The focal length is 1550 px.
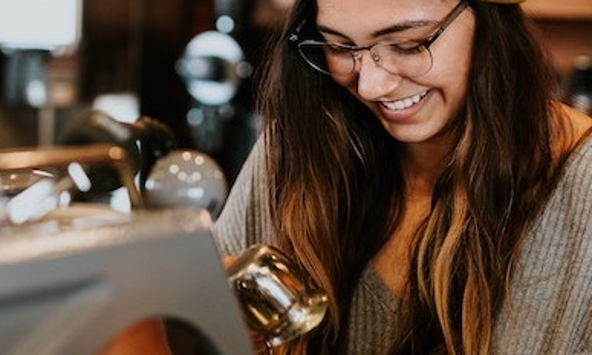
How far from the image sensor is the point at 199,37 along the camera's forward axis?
3.58 metres

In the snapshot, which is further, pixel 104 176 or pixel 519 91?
pixel 519 91

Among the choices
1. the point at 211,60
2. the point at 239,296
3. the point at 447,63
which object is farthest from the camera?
the point at 211,60

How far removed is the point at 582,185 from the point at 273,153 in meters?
0.36

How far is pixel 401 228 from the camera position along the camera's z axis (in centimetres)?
180

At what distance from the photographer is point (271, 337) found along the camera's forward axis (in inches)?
44.0

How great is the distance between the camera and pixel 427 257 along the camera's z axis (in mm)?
1716

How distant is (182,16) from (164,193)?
2.81 meters

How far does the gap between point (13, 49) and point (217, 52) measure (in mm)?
509

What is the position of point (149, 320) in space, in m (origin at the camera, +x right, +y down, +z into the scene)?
(-0.09, 0.08, 0.91)

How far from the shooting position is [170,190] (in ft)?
3.75

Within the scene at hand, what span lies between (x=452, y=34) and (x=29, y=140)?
230 cm

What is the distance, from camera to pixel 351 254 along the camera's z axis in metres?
1.78

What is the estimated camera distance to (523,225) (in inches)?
66.5

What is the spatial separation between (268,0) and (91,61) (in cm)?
45

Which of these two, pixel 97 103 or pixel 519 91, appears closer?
pixel 519 91

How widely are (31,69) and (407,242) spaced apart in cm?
206

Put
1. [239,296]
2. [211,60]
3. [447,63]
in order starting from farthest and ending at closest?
[211,60] > [447,63] > [239,296]

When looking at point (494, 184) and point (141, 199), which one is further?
point (494, 184)

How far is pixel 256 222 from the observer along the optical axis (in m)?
1.87

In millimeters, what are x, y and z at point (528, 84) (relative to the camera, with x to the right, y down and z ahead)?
(253, -101, 1681)

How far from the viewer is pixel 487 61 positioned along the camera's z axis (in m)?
1.64

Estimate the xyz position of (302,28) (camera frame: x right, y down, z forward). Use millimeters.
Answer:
(7, -164, 1714)
